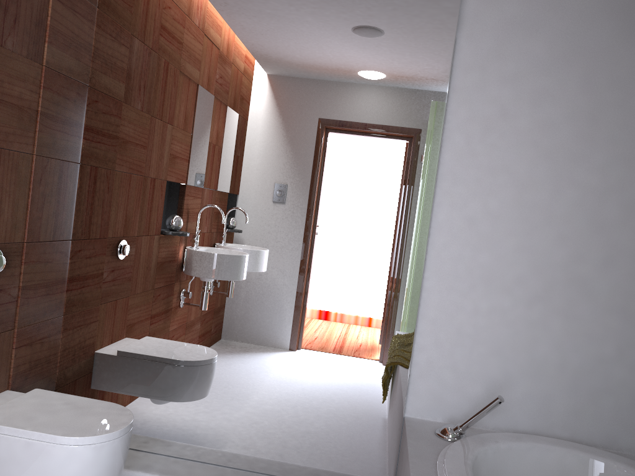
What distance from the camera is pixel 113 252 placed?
2254mm

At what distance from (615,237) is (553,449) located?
0.80 m

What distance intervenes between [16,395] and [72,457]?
476 millimetres

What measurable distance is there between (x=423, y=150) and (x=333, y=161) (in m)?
0.35

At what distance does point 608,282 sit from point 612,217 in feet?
0.79

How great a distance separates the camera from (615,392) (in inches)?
80.7

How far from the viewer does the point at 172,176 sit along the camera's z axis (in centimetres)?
222

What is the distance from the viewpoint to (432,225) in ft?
6.94

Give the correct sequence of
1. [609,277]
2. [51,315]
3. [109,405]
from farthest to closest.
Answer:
[51,315] > [609,277] > [109,405]

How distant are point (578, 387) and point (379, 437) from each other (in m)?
0.77

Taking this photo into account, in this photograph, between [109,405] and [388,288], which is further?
[388,288]

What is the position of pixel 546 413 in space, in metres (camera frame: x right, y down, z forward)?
(0.87, 0.66, 2.08)

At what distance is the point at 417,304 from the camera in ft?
6.92

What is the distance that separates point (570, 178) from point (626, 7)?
0.65m

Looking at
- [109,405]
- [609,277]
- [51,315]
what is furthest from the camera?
[51,315]

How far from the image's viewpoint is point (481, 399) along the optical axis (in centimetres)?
211

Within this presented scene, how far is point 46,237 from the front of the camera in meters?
2.10

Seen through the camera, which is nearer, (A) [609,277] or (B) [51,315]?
(A) [609,277]

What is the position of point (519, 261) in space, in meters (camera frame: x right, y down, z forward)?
(0.76, 0.09, 2.08)

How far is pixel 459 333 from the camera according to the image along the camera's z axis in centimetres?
211

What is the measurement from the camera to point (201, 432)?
7.31 ft

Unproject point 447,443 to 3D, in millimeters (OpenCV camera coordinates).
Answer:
(455, 720, 1927)

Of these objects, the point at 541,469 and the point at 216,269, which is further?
the point at 216,269
